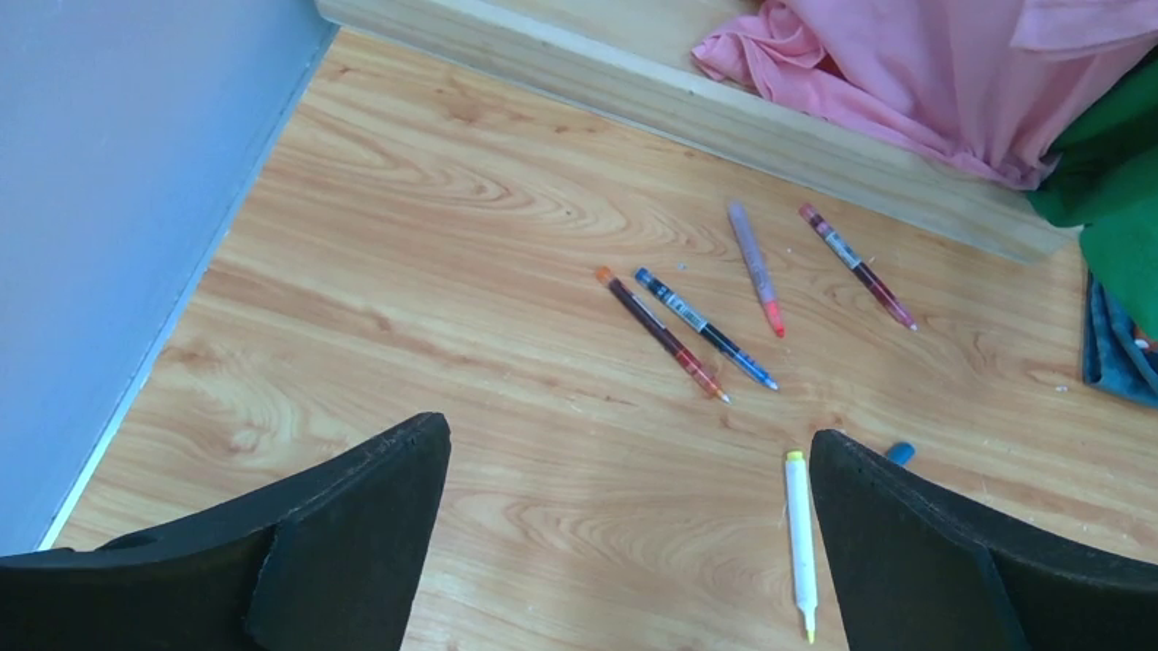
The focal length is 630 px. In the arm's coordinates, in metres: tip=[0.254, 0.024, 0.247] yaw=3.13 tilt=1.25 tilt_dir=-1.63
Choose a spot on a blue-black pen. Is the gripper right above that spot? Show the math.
Blue-black pen: pixel (652, 283)
Spot straight below the gripper: (574, 535)
Error right in the image ≈ 0.042 m
Error up in the image ≈ 0.163 m
Image right, in the arm's axes = (cos(yaw), sin(yaw)) = (cos(3.13), sin(3.13)) = (-1.000, 0.012)
Image up, in the arm's axes = (-sin(yaw), cos(yaw)) = (-0.012, -1.000)
Move = error right × image right + error up × image up = 0.042 × (-1.000, 0.012) + 0.163 × (-0.012, -1.000) = (-0.044, -0.162) m
Goal = tip + move = (0.254, 0.024) + (-0.044, -0.162) = (0.210, -0.138) m
Length of the move = √((-0.044)² + (-0.162)²) = 0.168 m
Lined up (within 0.02 m)? 0.168 ≥ 0.02, so no
